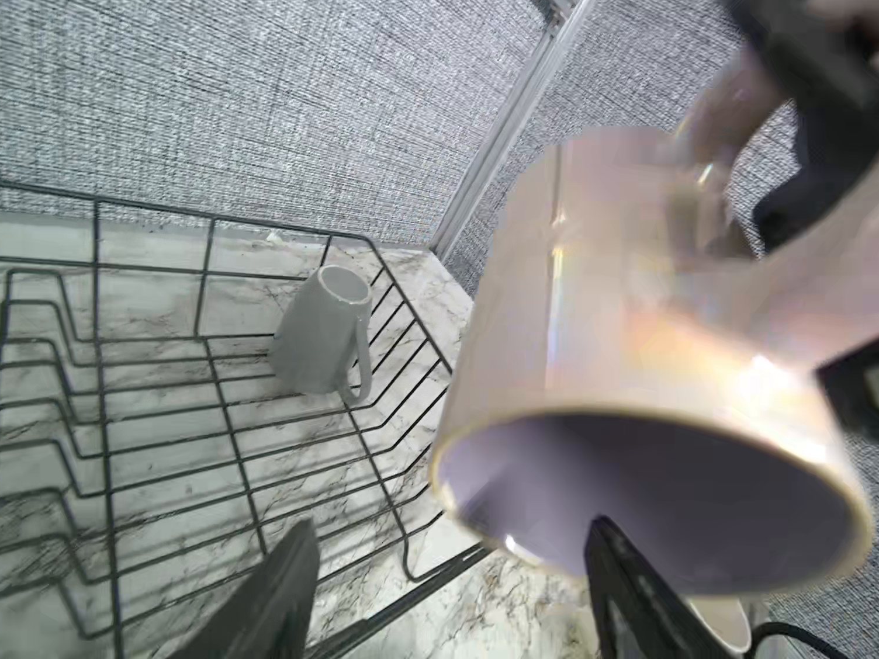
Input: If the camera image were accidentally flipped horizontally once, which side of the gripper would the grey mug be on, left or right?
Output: Right.
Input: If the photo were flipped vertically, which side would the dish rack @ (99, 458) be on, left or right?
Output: Left.
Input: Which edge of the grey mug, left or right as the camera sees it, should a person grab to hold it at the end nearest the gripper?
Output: Right.
